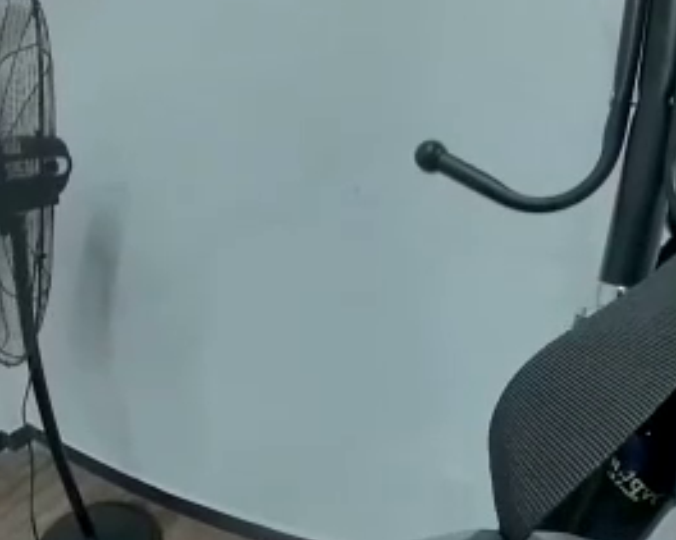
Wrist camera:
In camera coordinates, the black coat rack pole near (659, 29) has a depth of 0.16 m.
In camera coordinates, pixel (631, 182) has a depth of 0.18 m.
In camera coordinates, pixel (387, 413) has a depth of 0.89 m.
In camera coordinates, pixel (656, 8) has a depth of 0.16 m.
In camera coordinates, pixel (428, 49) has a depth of 0.77 m.
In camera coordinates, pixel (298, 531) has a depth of 1.09 m.
